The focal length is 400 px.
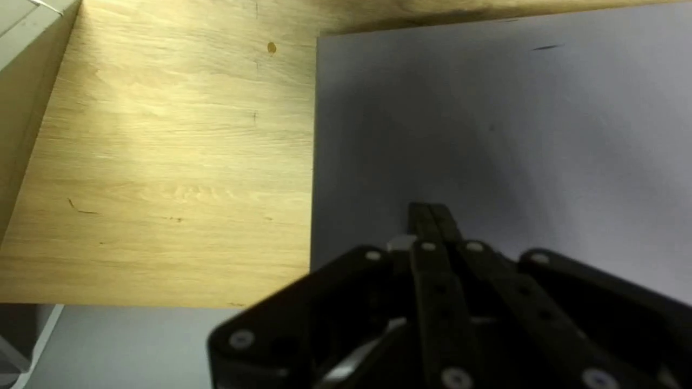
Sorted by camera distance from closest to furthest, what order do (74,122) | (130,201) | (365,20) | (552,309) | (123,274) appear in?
(552,309), (365,20), (74,122), (130,201), (123,274)

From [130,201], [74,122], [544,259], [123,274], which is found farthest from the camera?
[123,274]

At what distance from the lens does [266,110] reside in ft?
1.559

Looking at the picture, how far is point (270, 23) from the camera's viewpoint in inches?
15.95

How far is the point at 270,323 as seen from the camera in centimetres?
9.2

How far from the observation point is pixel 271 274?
70.1cm

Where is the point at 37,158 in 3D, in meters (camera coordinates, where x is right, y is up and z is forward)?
(-0.399, 0.049, 0.510)

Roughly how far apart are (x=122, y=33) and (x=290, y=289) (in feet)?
1.362

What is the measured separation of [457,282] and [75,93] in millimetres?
504

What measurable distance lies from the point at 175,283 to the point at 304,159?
371 mm

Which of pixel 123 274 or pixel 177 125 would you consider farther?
pixel 123 274

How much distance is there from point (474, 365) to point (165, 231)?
0.620 m

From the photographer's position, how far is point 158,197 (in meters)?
0.563

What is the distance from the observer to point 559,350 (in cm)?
7.5

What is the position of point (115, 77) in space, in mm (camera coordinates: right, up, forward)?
(-257, 131, 438)

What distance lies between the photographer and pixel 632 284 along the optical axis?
4.23 inches

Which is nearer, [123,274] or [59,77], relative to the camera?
[59,77]

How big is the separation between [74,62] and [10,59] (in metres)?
0.164

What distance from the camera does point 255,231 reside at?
0.619 metres

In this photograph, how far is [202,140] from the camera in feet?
1.646

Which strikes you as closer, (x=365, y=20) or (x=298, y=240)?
(x=365, y=20)

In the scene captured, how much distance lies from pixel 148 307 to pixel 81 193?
1.037ft

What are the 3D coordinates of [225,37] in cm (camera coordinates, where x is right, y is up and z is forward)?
(-12.8, 16.6, 41.3)
